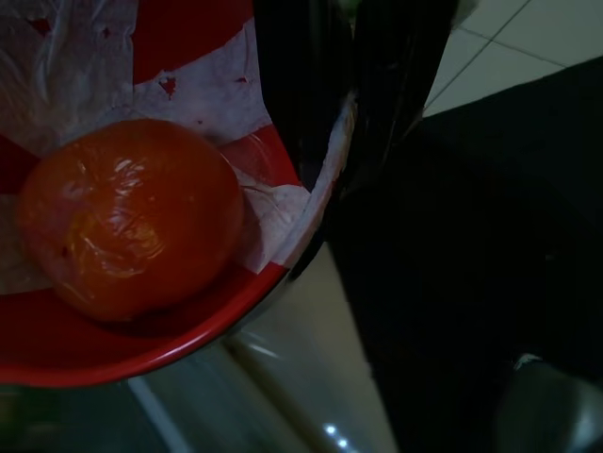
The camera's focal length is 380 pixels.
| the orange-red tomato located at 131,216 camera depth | 0.10 m |
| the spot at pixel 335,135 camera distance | 0.07 m |
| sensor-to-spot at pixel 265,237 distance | 0.12 m |
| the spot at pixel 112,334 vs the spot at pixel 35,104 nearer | the spot at pixel 112,334 |
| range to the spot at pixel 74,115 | 0.15 m |
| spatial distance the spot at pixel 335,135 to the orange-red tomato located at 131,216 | 0.06 m |
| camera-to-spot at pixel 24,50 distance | 0.14 m |
